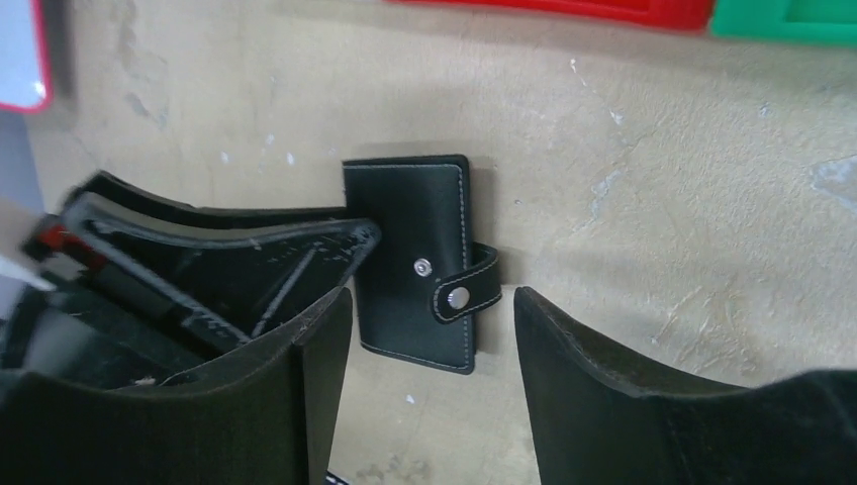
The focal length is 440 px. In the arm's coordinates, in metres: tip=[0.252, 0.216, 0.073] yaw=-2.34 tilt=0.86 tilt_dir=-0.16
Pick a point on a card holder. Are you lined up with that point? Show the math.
Card holder: pixel (414, 204)
Going straight down, the gripper lands at: (500, 262)
Error right in the picture ≈ -0.041 m
Error up in the picture ≈ 0.023 m
Picture right, in the arm's axes = (cos(yaw), sin(yaw)) = (cos(-2.34), sin(-2.34)) = (-0.696, -0.718)
Picture up, in the arm's axes = (-sin(yaw), cos(yaw)) = (0.718, -0.696)
Move = error right × picture right + error up × picture up = -0.041 × (-0.696, -0.718) + 0.023 × (0.718, -0.696) = (0.045, 0.013) m
Target = tip + move = (0.252, 0.216) + (0.045, 0.013) = (0.297, 0.229) m
Distance to move = √(0.045² + 0.013²) = 0.047 m
Lined up (within 0.02 m)? 0.047 ≥ 0.02, so no
